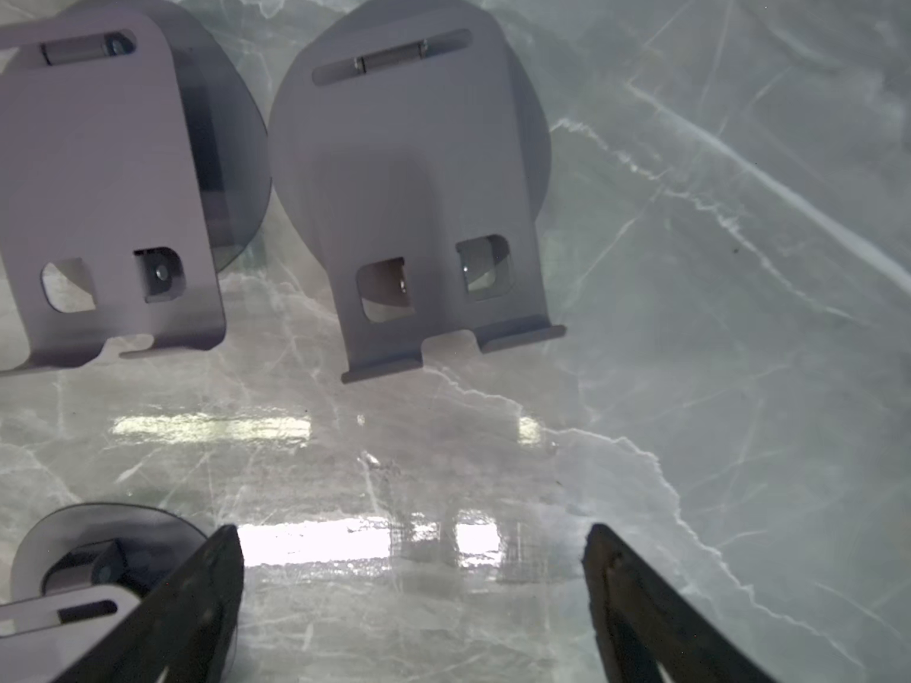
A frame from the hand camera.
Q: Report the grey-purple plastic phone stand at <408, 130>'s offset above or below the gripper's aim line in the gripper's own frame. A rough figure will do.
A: In gripper coordinates, the vertical correction needed to align with the grey-purple plastic phone stand at <408, 130> is 8 cm up.
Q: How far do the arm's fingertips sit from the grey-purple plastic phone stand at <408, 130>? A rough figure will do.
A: The fingertips are 10 cm from the grey-purple plastic phone stand at <408, 130>.
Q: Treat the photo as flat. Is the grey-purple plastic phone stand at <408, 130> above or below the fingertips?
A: In the photo, the grey-purple plastic phone stand at <408, 130> is above the fingertips.
